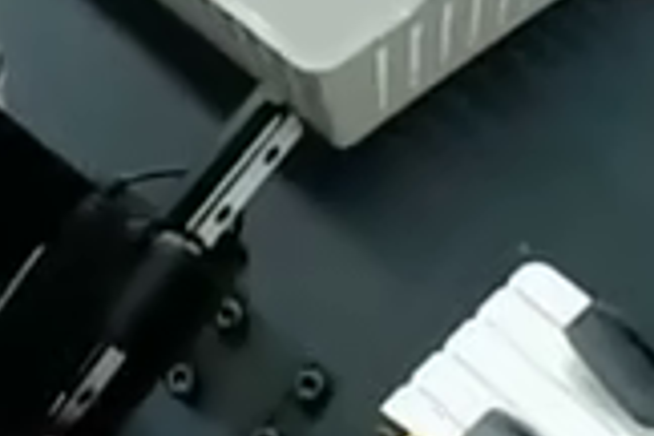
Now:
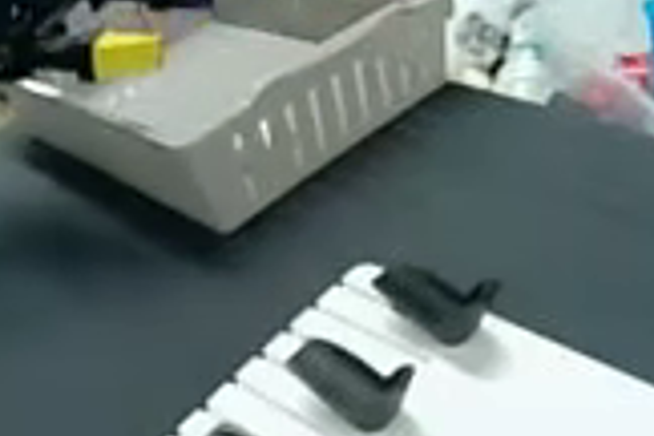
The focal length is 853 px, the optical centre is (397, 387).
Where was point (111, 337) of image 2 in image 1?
hidden
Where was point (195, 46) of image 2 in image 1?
out of view
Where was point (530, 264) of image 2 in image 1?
out of view
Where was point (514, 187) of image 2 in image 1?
out of view
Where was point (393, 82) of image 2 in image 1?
out of view
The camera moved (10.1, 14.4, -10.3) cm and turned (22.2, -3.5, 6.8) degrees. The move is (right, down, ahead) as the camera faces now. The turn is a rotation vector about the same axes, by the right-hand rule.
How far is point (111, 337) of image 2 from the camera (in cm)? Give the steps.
Same point in image 1: hidden, so can't triangulate
Estimated depth ≈ 47.5 cm
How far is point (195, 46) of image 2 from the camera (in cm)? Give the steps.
Same point in image 1: out of view, so can't triangulate
Estimated depth ≈ 74.1 cm
